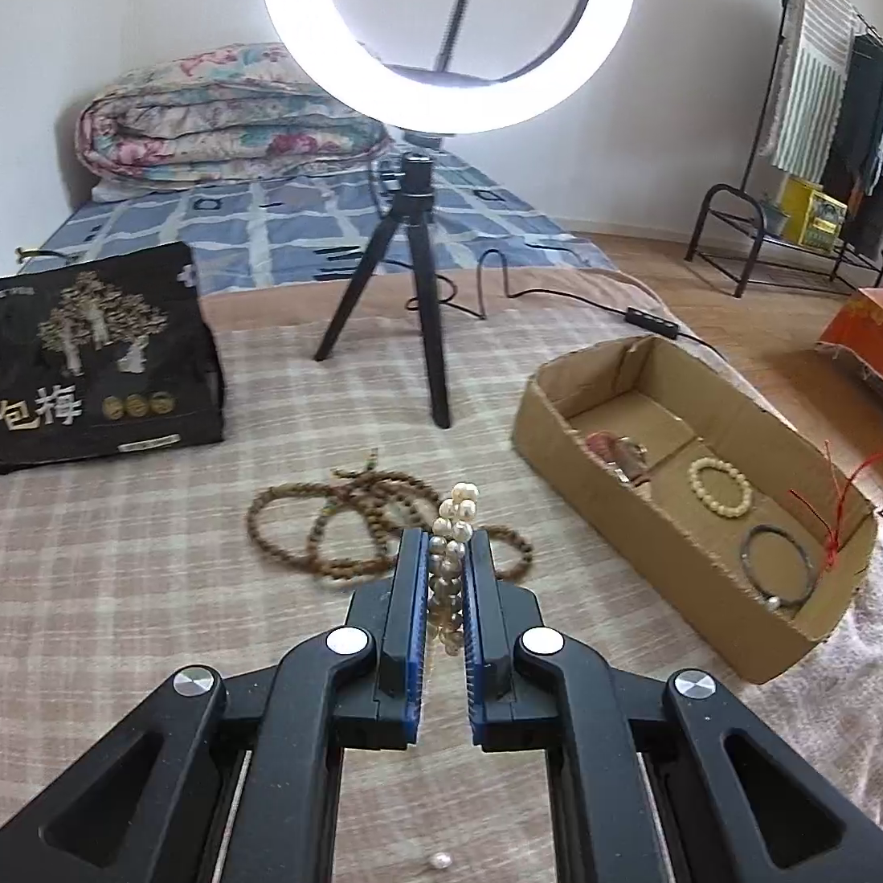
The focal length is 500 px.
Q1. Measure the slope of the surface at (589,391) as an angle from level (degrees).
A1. 79

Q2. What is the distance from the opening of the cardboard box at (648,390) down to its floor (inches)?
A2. 2.2

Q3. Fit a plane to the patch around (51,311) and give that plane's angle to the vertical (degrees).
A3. 3

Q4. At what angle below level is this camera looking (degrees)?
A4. 42

